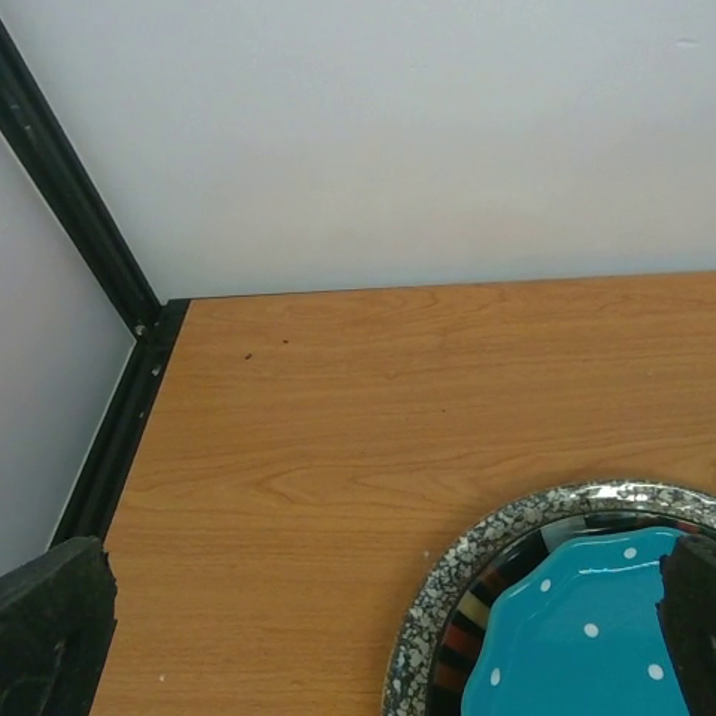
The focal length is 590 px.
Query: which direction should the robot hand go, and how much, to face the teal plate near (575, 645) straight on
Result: Shift 9.9 centimetres right and 18.5 centimetres down.
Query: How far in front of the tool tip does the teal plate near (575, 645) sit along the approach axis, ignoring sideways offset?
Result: Something like 13.7 centimetres.
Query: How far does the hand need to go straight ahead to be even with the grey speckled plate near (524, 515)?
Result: About 21.7 centimetres along the axis.
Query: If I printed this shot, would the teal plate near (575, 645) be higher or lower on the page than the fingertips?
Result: The teal plate near (575, 645) is lower in the shot.
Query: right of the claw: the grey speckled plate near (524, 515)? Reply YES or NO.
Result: YES
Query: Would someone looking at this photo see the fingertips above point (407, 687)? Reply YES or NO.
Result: YES.
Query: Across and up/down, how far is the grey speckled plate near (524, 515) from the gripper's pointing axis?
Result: It's 8.8 centimetres right and 16.7 centimetres down.
